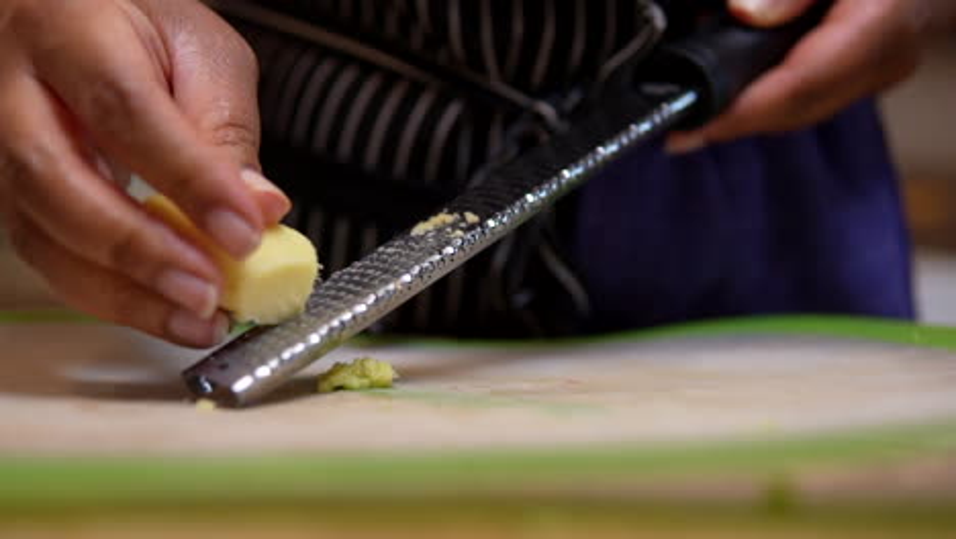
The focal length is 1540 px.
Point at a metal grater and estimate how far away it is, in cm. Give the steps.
Position in the image: (438, 248)
Edge pixels: (197, 395), (695, 92)
Size in pixels = sqrt((695 - 197)^2 + (395 - 92)^2) = 583 px
Real size ≈ 19.1 cm
Depth = focal length * real size / size in pixels = 1540 * 19.1 / 583 = 50.5 cm
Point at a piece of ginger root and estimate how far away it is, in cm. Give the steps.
Position in the image: (256, 272)
Edge pixels: (144, 205), (307, 299)
Size in pixels = sqrt((307 - 144)^2 + (299 - 205)^2) = 188 px
Real size ≈ 5.7 cm
Depth = focal length * real size / size in pixels = 1540 * 5.7 / 188 = 46.7 cm
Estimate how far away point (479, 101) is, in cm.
68.6
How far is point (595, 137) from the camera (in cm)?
57.4
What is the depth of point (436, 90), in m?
0.690
